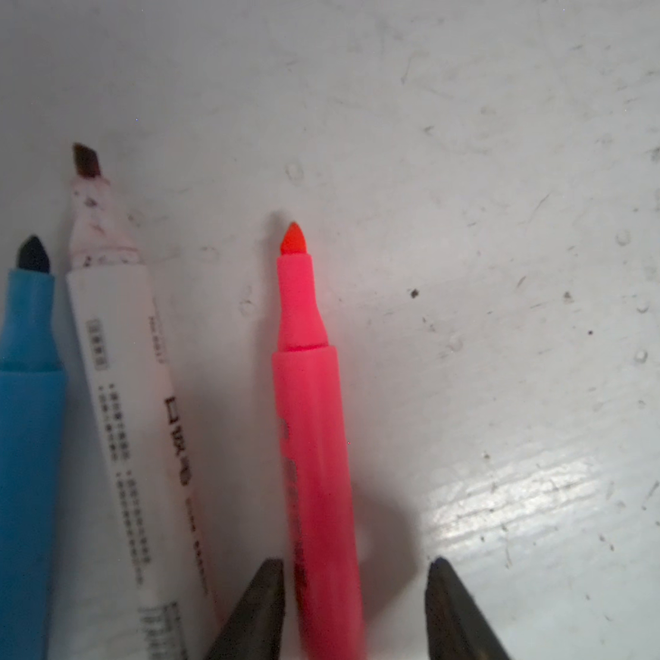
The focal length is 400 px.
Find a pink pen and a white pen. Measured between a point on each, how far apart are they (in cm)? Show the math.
Pink pen: at (305, 360), depth ≈ 8.7 cm
White pen: at (111, 291), depth ≈ 8.1 cm
Gap in the image plane ≈ 4.1 cm
Depth gap = 8.7 - 8.1 = 0.6 cm
Straight-line distance = √(gap in the image plane² + depth gap²) = √(4.1² + 0.6²) = 4.1 cm
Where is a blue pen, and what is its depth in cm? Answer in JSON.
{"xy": [0, 641], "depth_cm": 8.6}
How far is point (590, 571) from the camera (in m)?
0.11
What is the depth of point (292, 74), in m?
0.09
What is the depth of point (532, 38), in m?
0.10
